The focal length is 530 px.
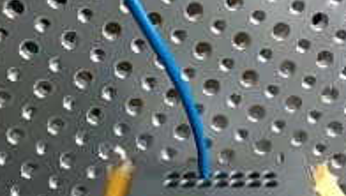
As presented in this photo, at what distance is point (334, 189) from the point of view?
0.402ft

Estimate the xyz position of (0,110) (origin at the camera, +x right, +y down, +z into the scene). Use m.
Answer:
(-0.084, 0.006, 0.267)

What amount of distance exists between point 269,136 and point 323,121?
0.031m

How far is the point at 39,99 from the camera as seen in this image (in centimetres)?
26.7

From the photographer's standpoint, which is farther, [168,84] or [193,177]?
[168,84]

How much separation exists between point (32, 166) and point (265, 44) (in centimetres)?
13.6

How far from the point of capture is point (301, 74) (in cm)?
27.1

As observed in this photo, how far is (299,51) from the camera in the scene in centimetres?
26.7

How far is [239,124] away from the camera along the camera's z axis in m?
0.278

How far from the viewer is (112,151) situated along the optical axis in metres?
0.280

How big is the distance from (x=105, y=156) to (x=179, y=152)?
0.039 meters

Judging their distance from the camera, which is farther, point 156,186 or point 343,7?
point 343,7

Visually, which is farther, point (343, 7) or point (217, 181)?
point (343, 7)

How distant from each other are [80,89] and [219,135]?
2.96 inches

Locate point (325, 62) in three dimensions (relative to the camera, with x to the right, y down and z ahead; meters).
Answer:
(0.080, -0.018, 0.272)

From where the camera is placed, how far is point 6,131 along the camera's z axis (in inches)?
10.69

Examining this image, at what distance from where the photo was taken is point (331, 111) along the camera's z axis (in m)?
0.279

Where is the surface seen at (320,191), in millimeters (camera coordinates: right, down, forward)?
(34, 22, 120)

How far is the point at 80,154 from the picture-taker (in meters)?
0.278
